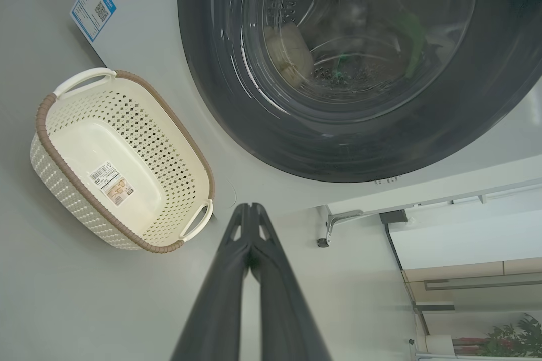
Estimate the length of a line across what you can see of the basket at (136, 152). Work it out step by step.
Real size ≈ 24.1 cm
Edges: (68, 209), (177, 119)
Apparent size = sqrt((177 - 68)^2 + (209 - 119)^2) = 141 px
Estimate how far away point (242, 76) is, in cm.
41.3
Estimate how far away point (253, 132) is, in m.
0.435
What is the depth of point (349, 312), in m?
1.367
